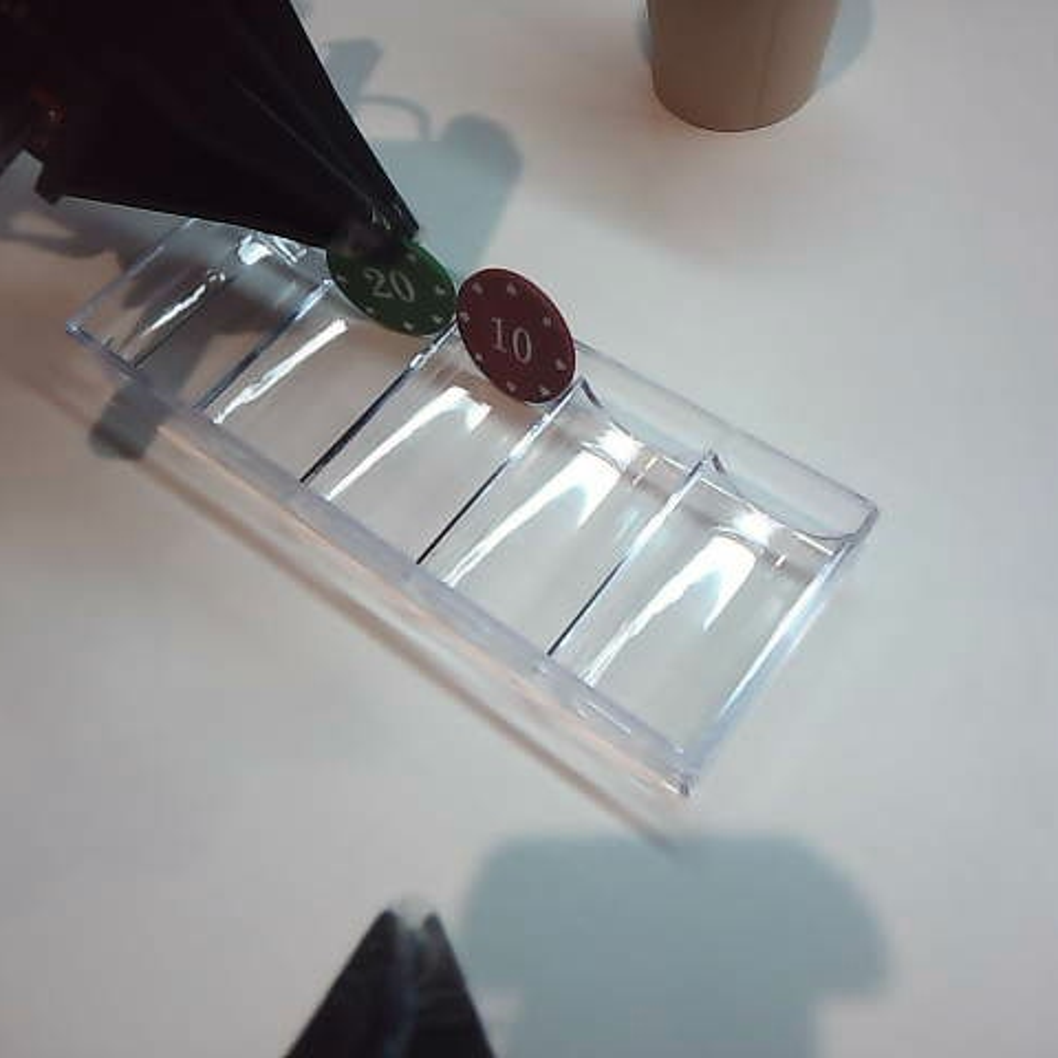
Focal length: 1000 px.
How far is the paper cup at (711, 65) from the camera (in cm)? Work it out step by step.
Actual size ≈ 4.9 cm
Opposite edges: (653, 65), (818, 65)
Size in pixels = 818 − 653 = 165 px
Depth = focal length × actual size ÷ size in pixels = 1000 × 4.9 ÷ 165 = 29.7 cm
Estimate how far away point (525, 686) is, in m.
0.239
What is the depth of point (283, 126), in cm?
22.9
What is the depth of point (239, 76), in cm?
22.8
